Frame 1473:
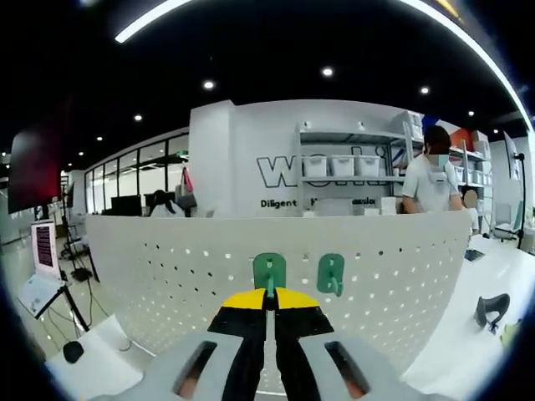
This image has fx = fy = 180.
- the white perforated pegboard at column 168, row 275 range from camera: 0.19 m
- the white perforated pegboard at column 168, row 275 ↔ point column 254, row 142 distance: 2.62 m
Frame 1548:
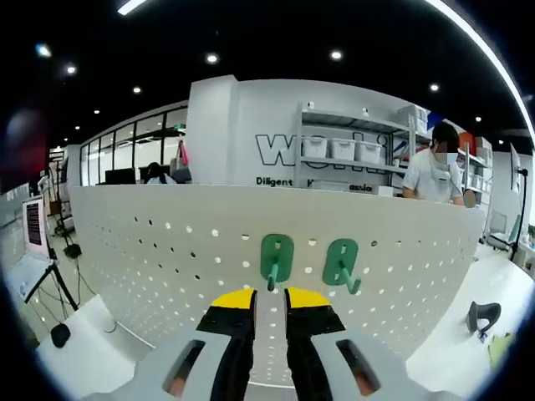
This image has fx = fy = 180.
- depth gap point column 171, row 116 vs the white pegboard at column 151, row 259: 2.81 m
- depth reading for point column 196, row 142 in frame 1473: 2.42 m
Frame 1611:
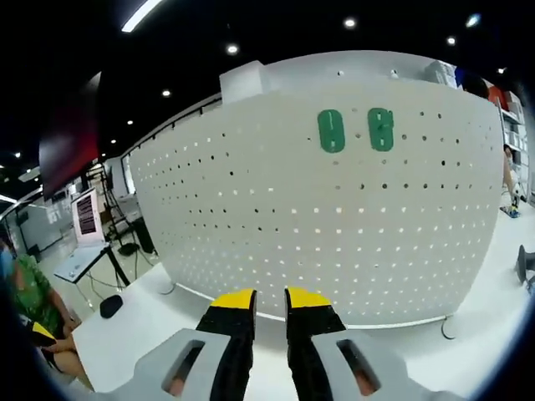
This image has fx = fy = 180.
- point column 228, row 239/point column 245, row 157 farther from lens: point column 228, row 239
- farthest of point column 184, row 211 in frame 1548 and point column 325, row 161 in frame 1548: point column 325, row 161 in frame 1548
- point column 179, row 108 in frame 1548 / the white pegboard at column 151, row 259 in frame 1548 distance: 3.89 m
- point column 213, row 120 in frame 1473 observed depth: 2.36 m
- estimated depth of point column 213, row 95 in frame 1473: 2.55 m
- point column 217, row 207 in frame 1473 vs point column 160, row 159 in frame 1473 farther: point column 160, row 159 in frame 1473
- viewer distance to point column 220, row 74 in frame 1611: 2.55 m
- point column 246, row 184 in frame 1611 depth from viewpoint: 0.22 m
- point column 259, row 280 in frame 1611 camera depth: 0.27 m
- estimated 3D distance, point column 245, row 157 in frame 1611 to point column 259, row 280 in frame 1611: 0.19 m
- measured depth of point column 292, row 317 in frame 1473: 0.07 m
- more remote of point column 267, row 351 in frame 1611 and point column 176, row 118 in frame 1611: point column 176, row 118 in frame 1611
